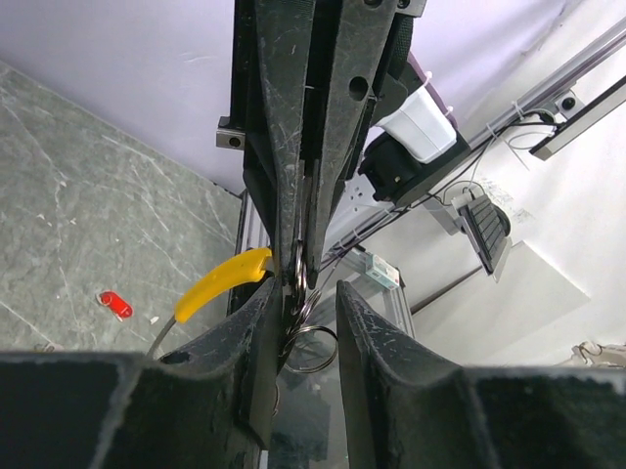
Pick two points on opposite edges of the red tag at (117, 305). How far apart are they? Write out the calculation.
Actual size: about 5.1 cm
Endpoints: (102, 293), (130, 315)
Size in pixels = sqrt((130 - 102)^2 + (315 - 293)^2) = 36 px
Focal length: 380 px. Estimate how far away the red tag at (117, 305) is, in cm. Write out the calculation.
Depth = focal length * actual size / size in pixels = 380 * 5.1 / 36 = 53.8 cm
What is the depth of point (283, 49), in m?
0.14
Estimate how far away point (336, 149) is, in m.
0.15
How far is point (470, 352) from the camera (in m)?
1.96
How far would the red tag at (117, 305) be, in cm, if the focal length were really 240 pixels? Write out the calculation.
Depth = focal length * actual size / size in pixels = 240 * 5.1 / 36 = 34.0 cm
